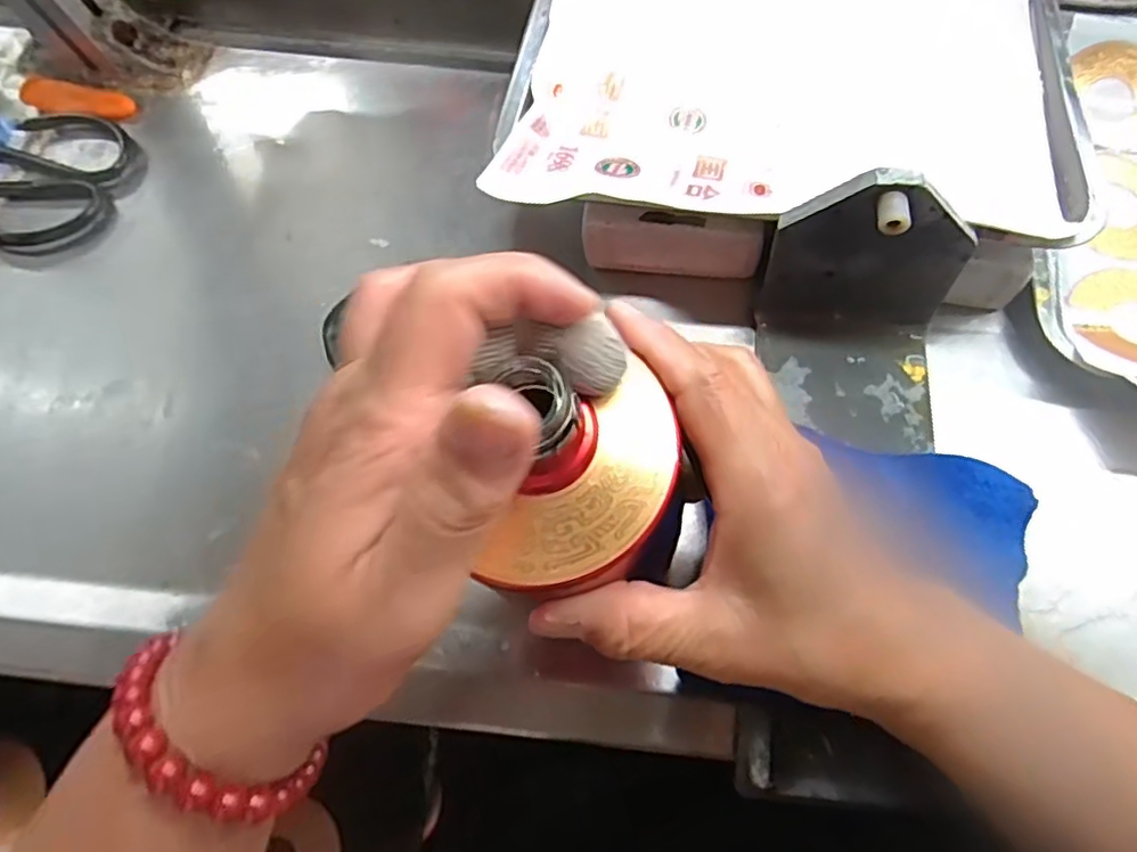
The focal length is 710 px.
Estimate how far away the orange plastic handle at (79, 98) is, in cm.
50.2
